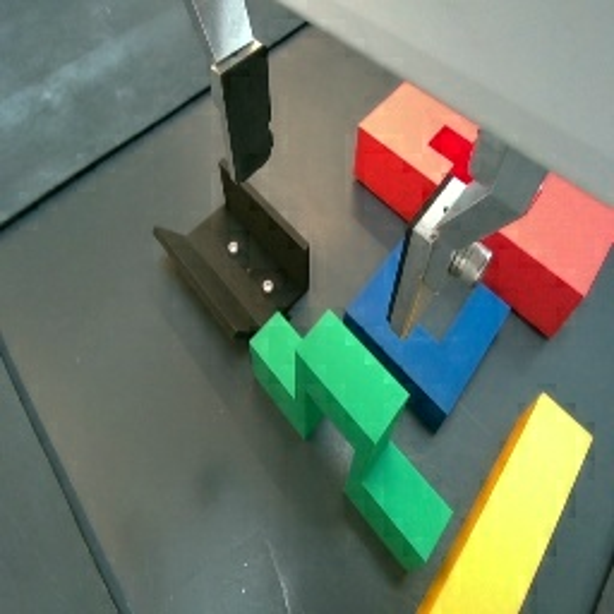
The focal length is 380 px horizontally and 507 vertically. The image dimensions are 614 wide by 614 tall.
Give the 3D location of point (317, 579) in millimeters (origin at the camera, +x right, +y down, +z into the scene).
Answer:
(12, 141, 255)

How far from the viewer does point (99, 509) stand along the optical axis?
0.899 ft

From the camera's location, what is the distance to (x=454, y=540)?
264mm

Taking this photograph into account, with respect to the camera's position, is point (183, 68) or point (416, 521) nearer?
point (416, 521)

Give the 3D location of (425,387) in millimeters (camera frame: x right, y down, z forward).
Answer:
(95, 46, 282)

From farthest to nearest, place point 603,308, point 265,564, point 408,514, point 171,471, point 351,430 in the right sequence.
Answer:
point 603,308 → point 171,471 → point 265,564 → point 408,514 → point 351,430

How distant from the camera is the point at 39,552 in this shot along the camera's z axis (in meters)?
0.239

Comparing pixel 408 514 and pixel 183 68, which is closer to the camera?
pixel 408 514

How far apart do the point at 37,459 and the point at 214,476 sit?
0.434 ft

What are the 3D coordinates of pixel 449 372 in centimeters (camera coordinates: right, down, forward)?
(11.5, 3.8, 28.7)

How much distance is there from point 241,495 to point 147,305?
16.2cm

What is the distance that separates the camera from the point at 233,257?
0.366 m

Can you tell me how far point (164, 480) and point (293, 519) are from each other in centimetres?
10.1

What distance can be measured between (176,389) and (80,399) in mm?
80

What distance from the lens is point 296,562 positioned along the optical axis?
0.260 metres

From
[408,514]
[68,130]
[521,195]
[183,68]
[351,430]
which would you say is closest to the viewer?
[521,195]

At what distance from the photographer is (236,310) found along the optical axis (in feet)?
1.064

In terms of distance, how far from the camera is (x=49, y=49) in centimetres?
40.4

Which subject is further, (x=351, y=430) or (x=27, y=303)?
(x=27, y=303)

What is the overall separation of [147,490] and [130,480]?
15 mm

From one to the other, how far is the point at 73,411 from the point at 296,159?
0.296 metres

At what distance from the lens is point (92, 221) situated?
396mm

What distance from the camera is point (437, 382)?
11.17 inches
